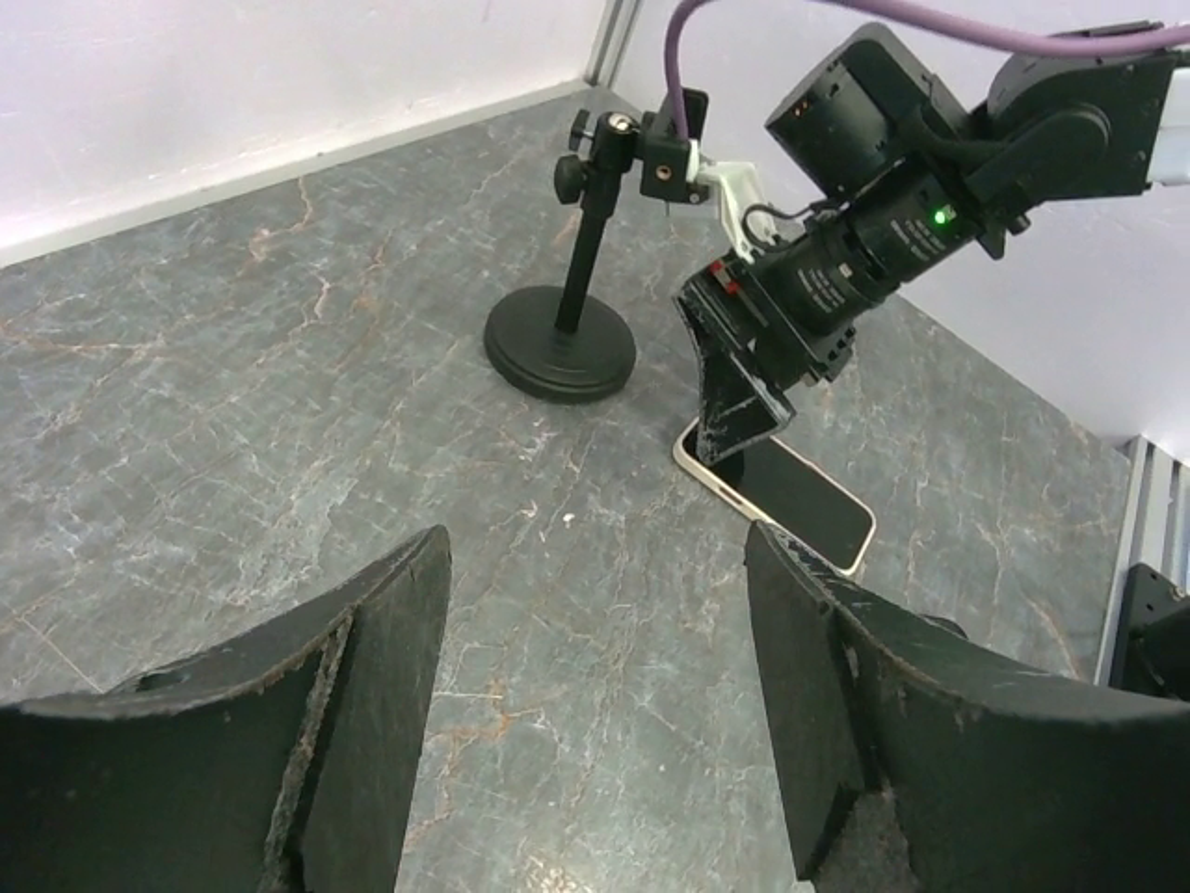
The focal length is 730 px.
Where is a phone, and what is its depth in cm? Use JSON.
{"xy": [766, 482], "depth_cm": 52.2}
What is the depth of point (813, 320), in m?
0.418
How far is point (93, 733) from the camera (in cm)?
4.6
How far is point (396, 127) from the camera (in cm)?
66.5
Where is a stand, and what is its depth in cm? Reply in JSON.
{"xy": [560, 345], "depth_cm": 52.6}
